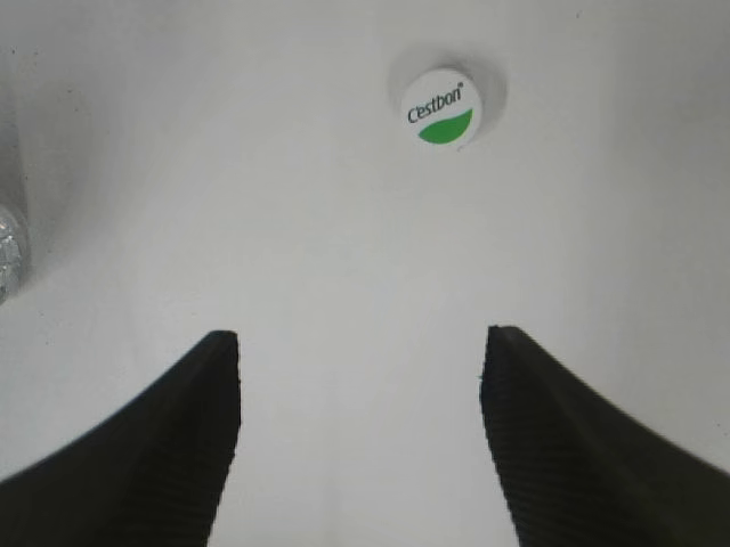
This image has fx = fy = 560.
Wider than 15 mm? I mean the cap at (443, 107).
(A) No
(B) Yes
(B) Yes

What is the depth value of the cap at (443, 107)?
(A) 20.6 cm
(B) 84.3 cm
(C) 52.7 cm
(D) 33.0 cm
(A) 20.6 cm

